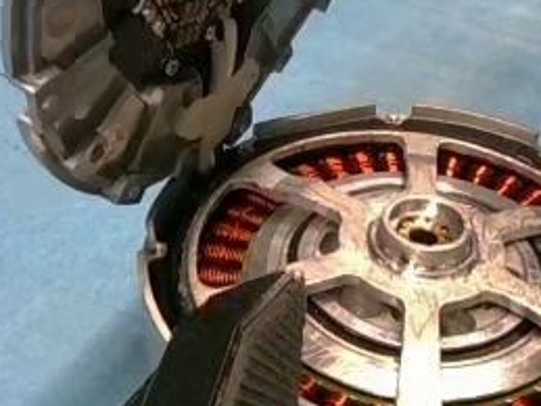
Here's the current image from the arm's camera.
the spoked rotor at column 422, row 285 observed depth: 12.7 centimeters
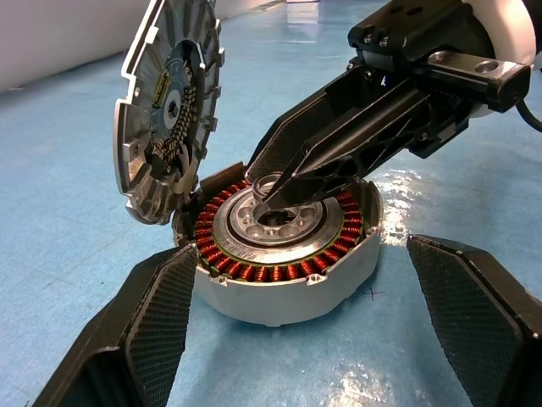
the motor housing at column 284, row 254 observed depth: 12.6 centimeters
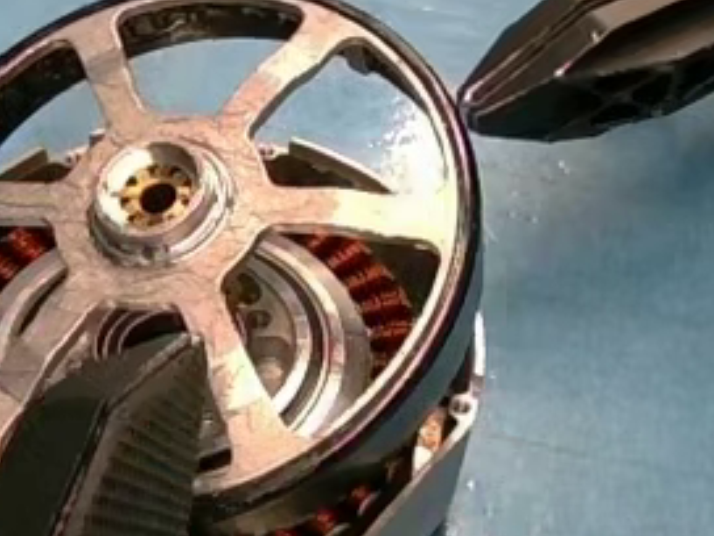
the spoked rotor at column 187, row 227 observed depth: 12.6 centimeters
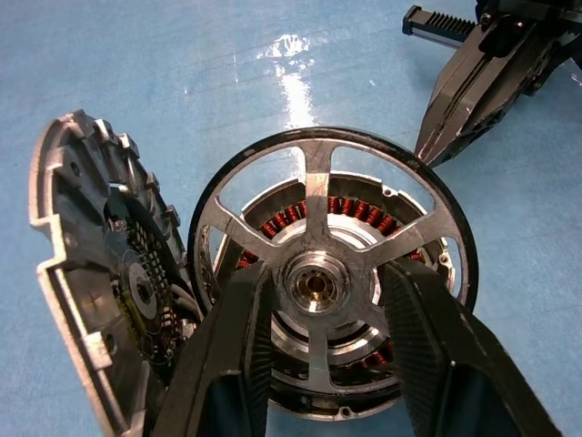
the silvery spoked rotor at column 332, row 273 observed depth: 9.6 centimeters
